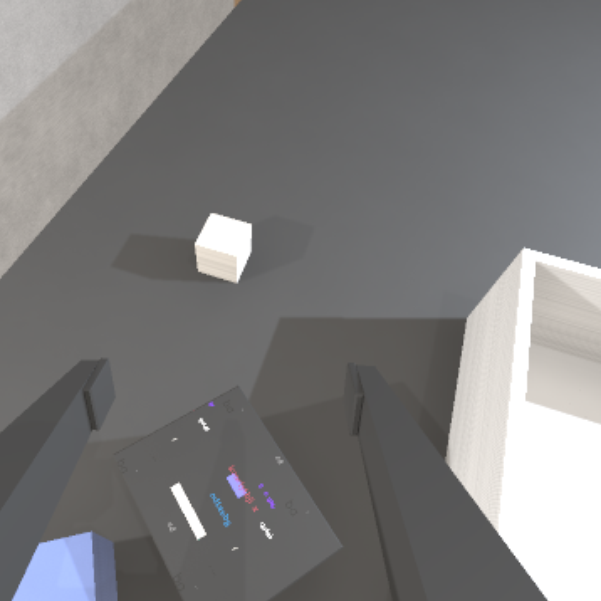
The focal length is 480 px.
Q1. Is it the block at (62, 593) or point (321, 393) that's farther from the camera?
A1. point (321, 393)

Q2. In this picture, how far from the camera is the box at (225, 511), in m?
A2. 0.225

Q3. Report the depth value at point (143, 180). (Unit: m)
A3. 0.434

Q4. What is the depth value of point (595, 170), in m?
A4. 0.505

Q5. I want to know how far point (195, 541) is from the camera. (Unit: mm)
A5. 215

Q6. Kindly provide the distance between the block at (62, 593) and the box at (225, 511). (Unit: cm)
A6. 8.7

